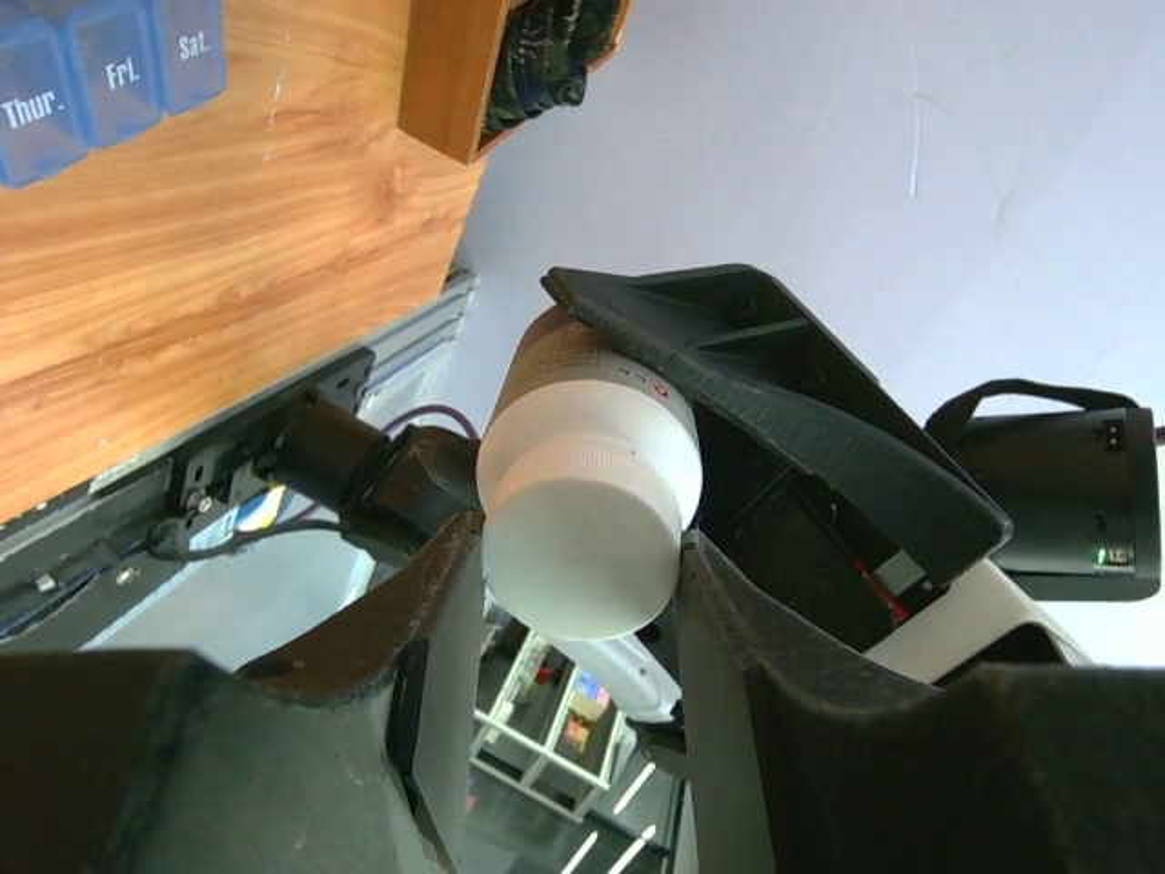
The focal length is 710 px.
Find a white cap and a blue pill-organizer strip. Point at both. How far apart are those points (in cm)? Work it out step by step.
White cap: pixel (579, 541), depth ≈ 13.2 cm
Blue pill-organizer strip: pixel (95, 71), depth ≈ 19.5 cm
Gap across the image ≈ 18.2 cm
Depth gap = 19.5 - 13.2 = 6.3 cm
Straight-line distance = √(gap across the image² + depth gap²) = √(18.2² + 6.3²) = 19.3 cm
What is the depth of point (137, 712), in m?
0.033
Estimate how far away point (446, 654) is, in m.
0.079
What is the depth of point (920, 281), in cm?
63.8
